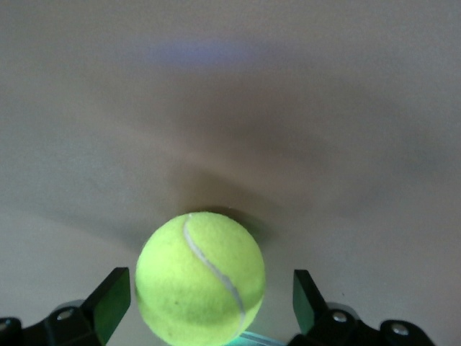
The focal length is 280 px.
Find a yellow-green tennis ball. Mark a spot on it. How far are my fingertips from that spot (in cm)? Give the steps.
Where the fingertips would meet: at (213, 275), depth: about 16.4 cm
Yellow-green tennis ball: at (200, 280), depth: about 12.4 cm
Ahead = object depth - fingertip depth = 12.4 - 16.4 = -4.0 cm
Right of the fingertips: about -0.3 cm
Down from the fingertips: about -1.2 cm
Distance = sqrt(ahead^2 + right^2 + down^2) = sqrt((-4.0)^2 + (-0.3)^2 + (-1.2)^2) = 4.2 cm
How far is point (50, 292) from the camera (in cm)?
23.8
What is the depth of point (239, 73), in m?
0.11
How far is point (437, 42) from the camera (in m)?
0.10
